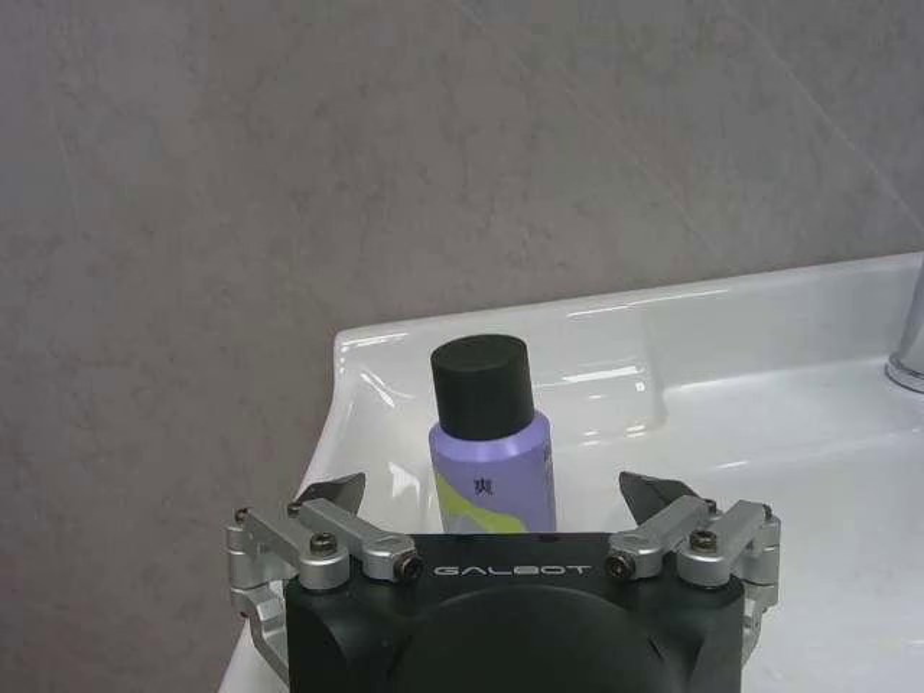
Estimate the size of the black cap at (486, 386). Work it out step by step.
Actual size ≈ 3.1 cm
Edges: (437, 394), (528, 381)
Apparent size = √((528 - 437)² + (394 - 381)²) = 92 px
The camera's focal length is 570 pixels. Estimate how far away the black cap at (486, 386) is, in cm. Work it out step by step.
Distance = focal length × actual size / apparent size = 570 × 3.1 / 92 = 19.2 cm
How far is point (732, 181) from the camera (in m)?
0.384
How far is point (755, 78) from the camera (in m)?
0.361
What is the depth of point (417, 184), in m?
0.376
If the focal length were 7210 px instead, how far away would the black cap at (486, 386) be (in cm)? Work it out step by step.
Distance = focal length × actual size / apparent size = 7210 × 3.1 / 92 = 242.9 cm
